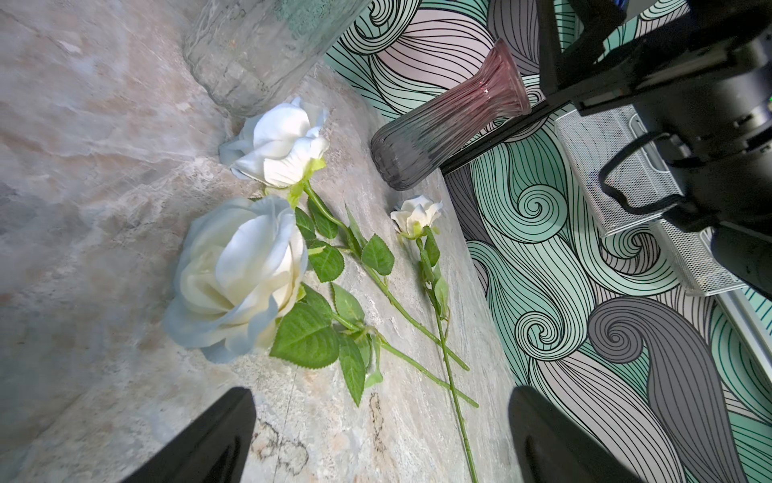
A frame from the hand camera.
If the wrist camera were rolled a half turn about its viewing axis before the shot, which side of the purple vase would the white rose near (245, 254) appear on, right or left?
right
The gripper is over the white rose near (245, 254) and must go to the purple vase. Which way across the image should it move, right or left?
right
